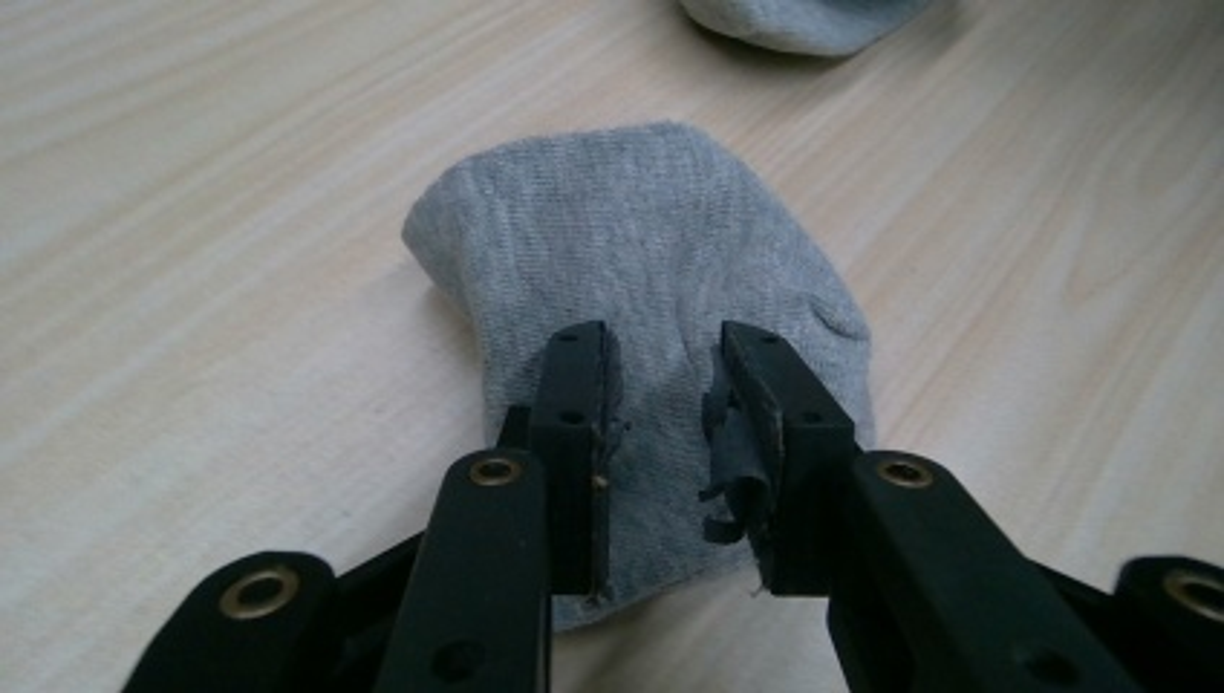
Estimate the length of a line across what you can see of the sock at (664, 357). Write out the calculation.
True size ≈ 7.1 cm
Edge pixels: (577, 134), (744, 562)
Size in pixels = sqrt((744 - 577)^2 + (562 - 134)^2) = 459 px
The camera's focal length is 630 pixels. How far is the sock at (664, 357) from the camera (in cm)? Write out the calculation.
Depth = focal length * true size / size in pixels = 630 * 7.1 / 459 = 9.7 cm
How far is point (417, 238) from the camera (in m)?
0.10
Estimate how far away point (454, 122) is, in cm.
15.1
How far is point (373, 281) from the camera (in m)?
0.13
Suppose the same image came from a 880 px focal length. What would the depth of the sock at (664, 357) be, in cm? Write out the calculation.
Depth = focal length * true size / size in pixels = 880 * 7.1 / 459 = 13.6 cm
